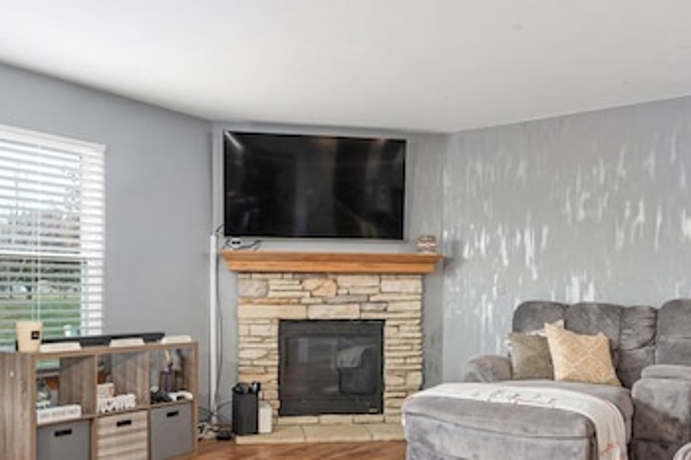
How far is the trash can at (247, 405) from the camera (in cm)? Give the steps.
Opposite edges: (246, 382), (244, 436)
Physical span ≈ 39.8 cm
Apparent span = √((246 − 244)² + (436 − 382)²) = 54 px
Focal length ≈ 680 px
Depth = focal length × physical span ÷ apparent span = 680 × 39.8 ÷ 54 = 501.2 cm
